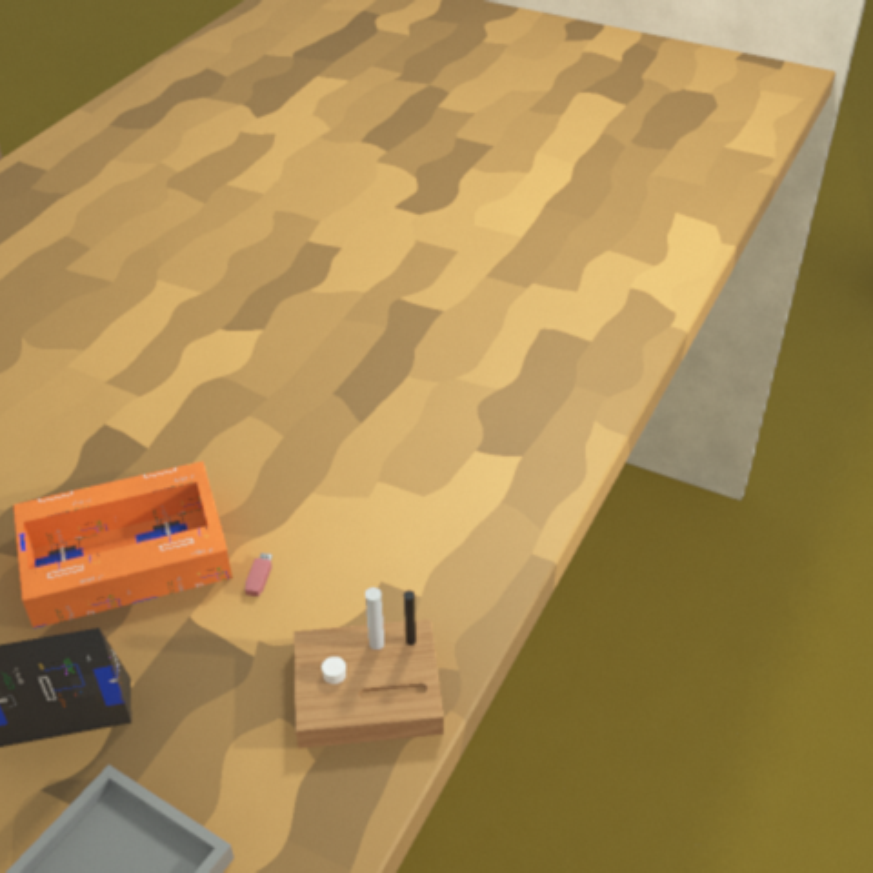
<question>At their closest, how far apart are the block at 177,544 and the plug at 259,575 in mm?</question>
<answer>Approximately 12 millimetres</answer>
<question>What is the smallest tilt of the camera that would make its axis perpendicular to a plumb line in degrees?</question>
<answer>Approximately 43 degrees</answer>
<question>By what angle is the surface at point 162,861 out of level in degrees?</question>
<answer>Approximately 0 degrees</answer>
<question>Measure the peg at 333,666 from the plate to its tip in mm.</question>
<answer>Approximately 8 millimetres</answer>
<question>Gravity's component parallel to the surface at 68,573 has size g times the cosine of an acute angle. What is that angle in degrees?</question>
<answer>Approximately 90 degrees</answer>
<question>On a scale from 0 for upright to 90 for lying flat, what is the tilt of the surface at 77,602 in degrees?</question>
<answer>Approximately 0 degrees</answer>
